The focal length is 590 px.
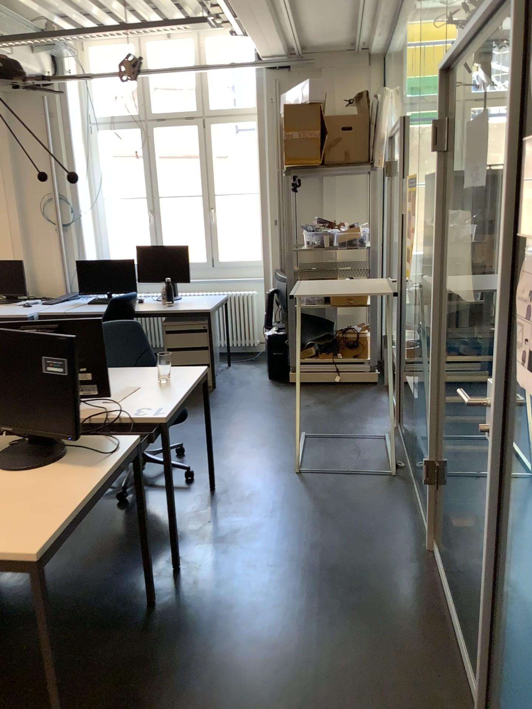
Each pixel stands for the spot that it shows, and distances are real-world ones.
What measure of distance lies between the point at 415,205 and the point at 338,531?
2122 mm

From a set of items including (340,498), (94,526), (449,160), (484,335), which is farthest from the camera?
(340,498)

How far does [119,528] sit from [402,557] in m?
1.40

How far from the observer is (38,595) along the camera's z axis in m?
1.60

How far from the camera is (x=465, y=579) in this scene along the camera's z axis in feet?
7.93

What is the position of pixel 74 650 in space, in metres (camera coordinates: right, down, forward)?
(-0.70, 1.12, 2.17)

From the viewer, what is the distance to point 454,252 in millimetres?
2590

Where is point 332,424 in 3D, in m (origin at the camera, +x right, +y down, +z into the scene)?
(0.50, 0.57, 4.37)

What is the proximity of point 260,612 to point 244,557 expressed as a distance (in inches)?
15.5

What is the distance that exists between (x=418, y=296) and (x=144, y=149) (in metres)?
1.90

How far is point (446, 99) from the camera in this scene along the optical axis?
2283 millimetres

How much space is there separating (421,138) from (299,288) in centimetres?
144

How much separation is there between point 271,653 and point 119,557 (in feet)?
3.11

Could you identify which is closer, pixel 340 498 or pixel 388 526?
pixel 388 526

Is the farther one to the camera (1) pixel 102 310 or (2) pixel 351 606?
(1) pixel 102 310

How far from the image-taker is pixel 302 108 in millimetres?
4578

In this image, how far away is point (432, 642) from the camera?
7.04 feet

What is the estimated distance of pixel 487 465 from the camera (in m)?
1.56

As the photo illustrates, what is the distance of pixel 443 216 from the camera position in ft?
7.81

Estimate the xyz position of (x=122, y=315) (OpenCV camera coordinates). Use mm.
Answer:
(-702, -152, 2889)

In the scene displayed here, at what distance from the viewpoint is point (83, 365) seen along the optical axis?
253 cm

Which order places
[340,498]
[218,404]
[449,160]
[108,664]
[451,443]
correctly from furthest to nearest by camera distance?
[218,404] → [340,498] → [451,443] → [449,160] → [108,664]

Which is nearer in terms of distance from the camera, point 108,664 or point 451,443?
point 108,664
